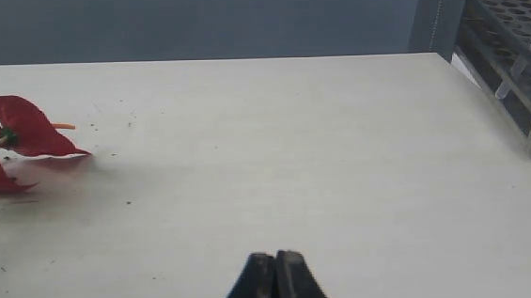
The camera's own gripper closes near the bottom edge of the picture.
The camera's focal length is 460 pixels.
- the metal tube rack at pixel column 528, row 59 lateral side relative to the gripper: right
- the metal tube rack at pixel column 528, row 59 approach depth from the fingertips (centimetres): 36
